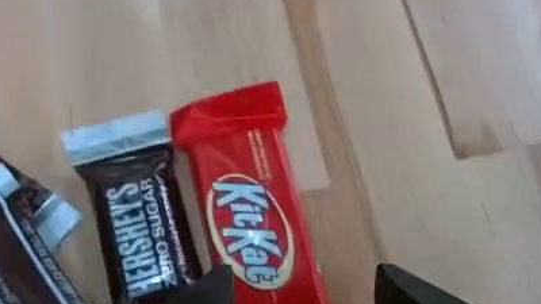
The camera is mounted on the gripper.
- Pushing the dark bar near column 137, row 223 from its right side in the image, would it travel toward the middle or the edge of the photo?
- The edge.
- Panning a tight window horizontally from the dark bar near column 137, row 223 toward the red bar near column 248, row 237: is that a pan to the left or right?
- Right.
